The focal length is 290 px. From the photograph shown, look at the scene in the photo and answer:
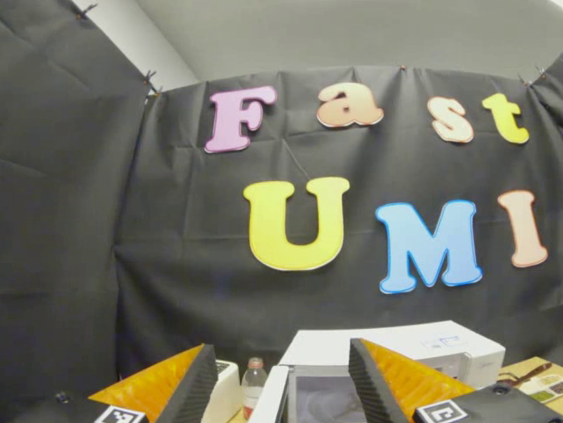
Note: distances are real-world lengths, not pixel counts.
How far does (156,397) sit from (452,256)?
91.2 centimetres

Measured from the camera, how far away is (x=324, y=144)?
984 mm

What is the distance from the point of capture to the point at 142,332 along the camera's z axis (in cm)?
83.9

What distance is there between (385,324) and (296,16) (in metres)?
2.525

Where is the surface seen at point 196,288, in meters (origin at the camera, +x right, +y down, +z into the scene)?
(-0.280, 0.287, 0.861)

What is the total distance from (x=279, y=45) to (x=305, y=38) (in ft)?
0.839

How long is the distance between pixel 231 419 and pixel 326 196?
0.810m

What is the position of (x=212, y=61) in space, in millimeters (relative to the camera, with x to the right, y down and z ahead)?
(-698, -1742, 2421)

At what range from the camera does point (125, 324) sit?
85.0 centimetres

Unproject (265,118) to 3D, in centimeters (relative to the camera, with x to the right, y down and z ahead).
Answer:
(-6.4, -43.2, 108.9)

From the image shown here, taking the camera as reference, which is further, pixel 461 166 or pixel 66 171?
pixel 461 166

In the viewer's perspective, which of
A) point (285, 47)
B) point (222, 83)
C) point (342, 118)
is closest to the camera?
point (342, 118)

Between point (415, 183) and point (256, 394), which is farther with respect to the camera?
point (415, 183)

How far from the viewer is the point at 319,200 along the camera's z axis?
0.901m

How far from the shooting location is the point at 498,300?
2.200 feet

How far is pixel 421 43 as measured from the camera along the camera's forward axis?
181.7 cm

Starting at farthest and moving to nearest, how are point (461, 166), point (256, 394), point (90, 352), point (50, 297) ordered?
point (461, 166)
point (90, 352)
point (50, 297)
point (256, 394)

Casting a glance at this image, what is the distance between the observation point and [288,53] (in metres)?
2.286

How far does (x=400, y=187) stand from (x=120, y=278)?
41.93 inches

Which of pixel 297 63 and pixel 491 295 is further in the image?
pixel 297 63

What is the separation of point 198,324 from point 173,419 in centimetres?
86.2

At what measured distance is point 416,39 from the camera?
1.783 meters

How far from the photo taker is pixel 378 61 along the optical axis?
219.9cm
